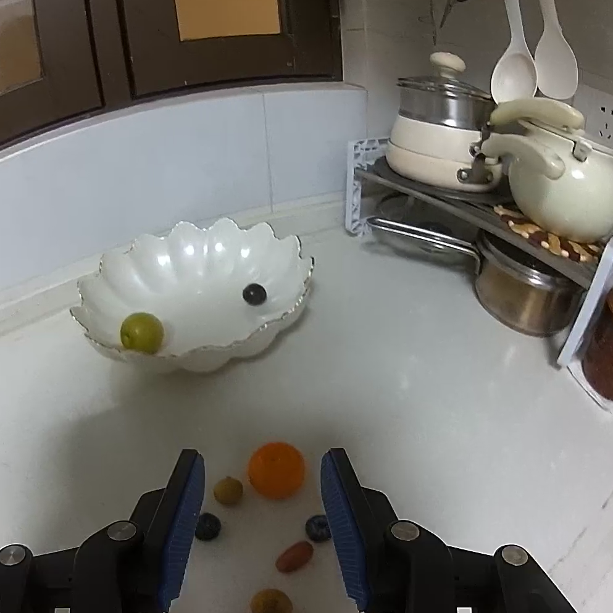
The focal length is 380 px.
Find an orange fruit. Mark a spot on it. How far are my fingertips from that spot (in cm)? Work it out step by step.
Where the fingertips would meet: pixel (265, 461), depth ≈ 12.9 cm
Orange fruit: pixel (275, 471), depth ≈ 27.7 cm
Forward = object depth - fingertip depth = 27.7 - 12.9 = 14.8 cm
Right of the fingertips ≈ 0.9 cm
Down from the fingertips ≈ 5.0 cm
Distance = √(forward² + right² + down²) = √(14.8² + 0.9² + 5.0²) = 15.6 cm
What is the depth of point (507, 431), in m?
0.311
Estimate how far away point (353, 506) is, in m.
0.087
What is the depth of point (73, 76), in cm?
37.8
